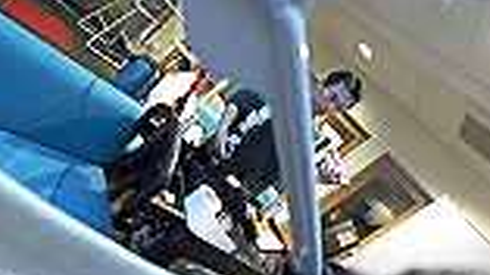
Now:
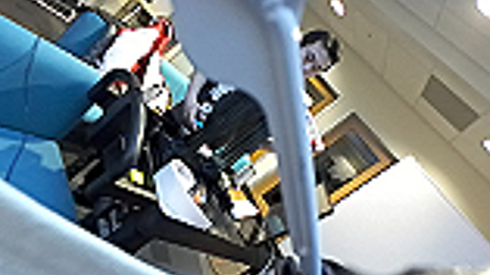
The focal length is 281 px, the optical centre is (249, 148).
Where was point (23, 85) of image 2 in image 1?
[80, 117]
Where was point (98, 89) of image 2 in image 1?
[141, 122]
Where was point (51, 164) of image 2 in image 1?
[96, 186]
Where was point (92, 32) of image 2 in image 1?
[139, 76]
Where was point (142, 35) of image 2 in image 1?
[181, 79]
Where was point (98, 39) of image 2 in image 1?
[144, 82]
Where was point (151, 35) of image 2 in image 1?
[189, 79]
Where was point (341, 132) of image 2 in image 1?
[374, 173]
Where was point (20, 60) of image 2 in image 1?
[80, 95]
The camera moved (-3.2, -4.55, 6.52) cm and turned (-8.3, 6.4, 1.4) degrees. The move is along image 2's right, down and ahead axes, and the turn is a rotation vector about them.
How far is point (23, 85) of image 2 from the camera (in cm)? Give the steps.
In image 1: (80, 117)
Lens distortion: small
Without the rotation = (80, 117) rotated by (8.3, -6.4, -1.4) degrees = (27, 76)
Disparity in y = 76 − 85 = -9 px, too small to triangulate
Estimated depth ≈ 87.4 cm
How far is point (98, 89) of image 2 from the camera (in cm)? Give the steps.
In image 1: (141, 122)
Lens distortion: small
Without the rotation = (141, 122) rotated by (8.3, -6.4, -1.4) degrees = (99, 81)
Disparity in y = 81 − 89 = -8 px, too small to triangulate
Estimated depth ≈ 99.4 cm
